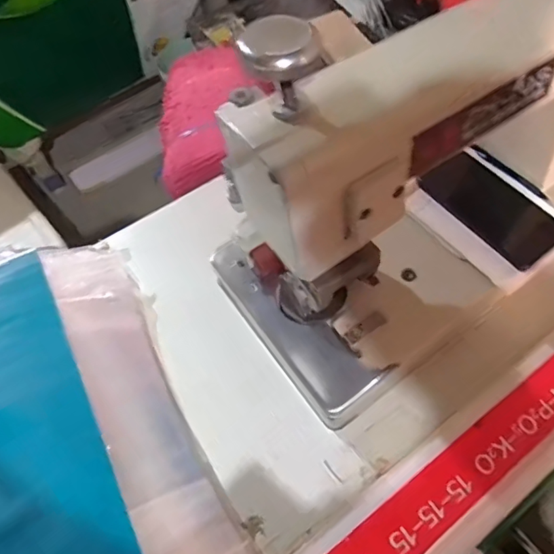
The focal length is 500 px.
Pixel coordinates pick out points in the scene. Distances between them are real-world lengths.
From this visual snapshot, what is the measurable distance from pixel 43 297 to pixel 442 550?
0.465 metres

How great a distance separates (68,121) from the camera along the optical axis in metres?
1.632

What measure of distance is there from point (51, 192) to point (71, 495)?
1477mm

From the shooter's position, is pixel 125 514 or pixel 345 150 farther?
pixel 125 514

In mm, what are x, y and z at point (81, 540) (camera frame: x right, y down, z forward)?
(-154, 210, 429)

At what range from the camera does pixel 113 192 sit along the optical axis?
5.317 ft

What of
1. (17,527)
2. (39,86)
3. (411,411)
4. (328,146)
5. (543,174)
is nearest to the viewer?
(328,146)

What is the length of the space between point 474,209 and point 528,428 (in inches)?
10.51

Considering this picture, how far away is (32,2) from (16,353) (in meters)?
1.157

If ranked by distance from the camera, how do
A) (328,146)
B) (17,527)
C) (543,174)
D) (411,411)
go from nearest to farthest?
1. (328,146)
2. (17,527)
3. (411,411)
4. (543,174)

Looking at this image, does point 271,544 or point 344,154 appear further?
point 271,544

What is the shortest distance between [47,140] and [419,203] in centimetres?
146.9

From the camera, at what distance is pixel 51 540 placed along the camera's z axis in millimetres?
430

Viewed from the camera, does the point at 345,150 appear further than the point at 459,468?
No

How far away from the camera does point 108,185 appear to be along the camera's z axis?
161.6cm

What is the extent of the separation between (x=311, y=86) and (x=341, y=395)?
0.283m

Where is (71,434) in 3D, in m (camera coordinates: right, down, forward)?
(-0.181, 0.139, 0.472)

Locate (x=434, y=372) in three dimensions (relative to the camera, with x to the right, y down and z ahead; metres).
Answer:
(0.168, 0.100, 0.518)

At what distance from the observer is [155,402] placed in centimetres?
52.4

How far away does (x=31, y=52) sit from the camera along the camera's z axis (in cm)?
140.3

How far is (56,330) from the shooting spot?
537mm

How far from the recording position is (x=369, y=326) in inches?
20.41

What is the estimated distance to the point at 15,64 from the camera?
4.610ft
